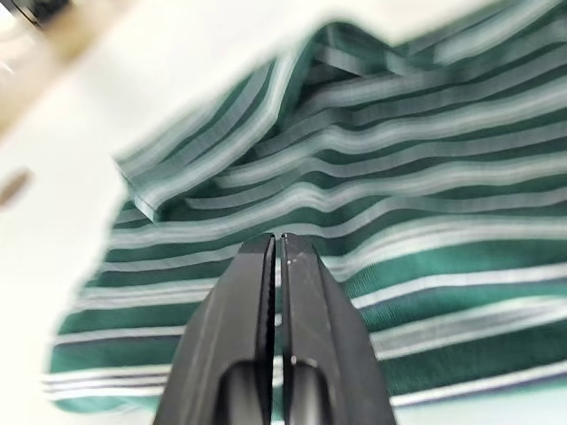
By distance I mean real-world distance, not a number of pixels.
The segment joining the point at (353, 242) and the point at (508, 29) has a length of 6.3 inches.
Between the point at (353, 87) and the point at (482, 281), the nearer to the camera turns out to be the point at (482, 281).
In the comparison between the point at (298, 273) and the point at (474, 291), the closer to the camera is the point at (298, 273).
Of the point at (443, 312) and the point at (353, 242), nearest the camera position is the point at (443, 312).
